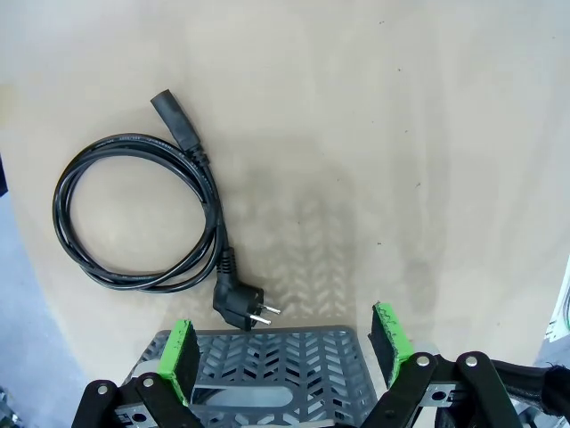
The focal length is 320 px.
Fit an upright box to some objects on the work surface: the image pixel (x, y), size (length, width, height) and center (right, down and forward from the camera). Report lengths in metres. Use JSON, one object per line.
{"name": "black power cable", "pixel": [240, 305], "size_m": [0.183, 0.168, 0.033], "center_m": [-0.124, 0.020, 0.240]}

